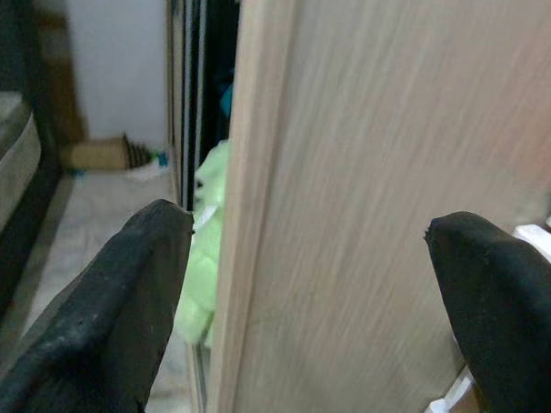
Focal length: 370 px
Can you tell if the surface at x=179, y=244 is closer to the camera than the surface at x=364, y=131? Answer yes or no.
yes
Does the surface at x=257, y=161 lie beyond 45 centimetres of the camera? Answer yes or no.
no
Looking at this photo, what's the depth of the surface at x=313, y=115? No need to be exact.
20 centimetres
